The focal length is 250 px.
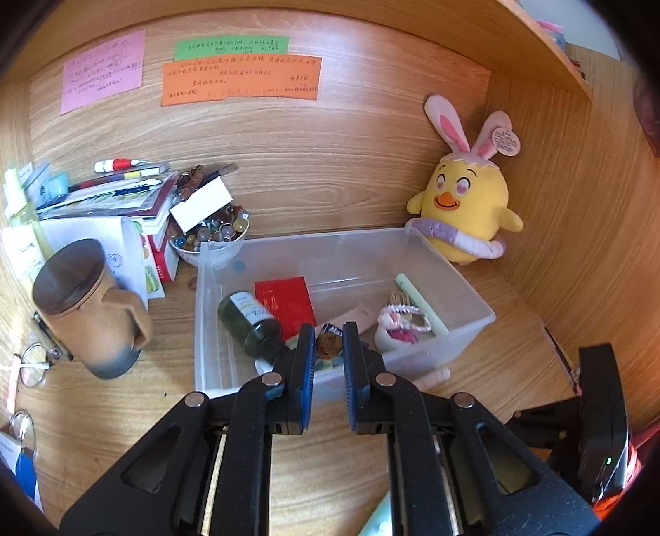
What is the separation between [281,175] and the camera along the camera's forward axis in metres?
0.35

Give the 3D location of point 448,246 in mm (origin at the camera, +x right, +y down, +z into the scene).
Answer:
(173, -30, 344)

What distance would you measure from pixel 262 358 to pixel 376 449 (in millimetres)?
125

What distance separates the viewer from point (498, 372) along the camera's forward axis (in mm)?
235

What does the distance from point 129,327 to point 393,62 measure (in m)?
0.47

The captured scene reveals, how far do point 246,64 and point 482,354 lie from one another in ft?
1.52

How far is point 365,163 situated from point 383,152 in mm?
36

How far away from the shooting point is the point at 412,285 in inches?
12.49

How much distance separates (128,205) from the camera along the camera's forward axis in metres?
0.18

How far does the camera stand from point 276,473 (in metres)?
0.15

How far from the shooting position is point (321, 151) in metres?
0.34

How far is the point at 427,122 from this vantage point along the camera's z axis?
13.84 inches

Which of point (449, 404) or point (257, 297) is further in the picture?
point (257, 297)

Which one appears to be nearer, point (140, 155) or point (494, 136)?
point (140, 155)

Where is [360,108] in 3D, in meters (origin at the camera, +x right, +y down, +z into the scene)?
(0.044, -0.229, 0.314)

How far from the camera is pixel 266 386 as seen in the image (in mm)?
75

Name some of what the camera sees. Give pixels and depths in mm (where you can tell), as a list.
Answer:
- dark green bottle (247, 322): 195 mm
- small pink-and-white trinket (400, 325): 239 mm
- pale green stick (420, 305): 293 mm
- clear plastic bin (450, 271)
- red booklet (288, 300): 258 mm

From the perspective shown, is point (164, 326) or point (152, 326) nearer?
point (152, 326)
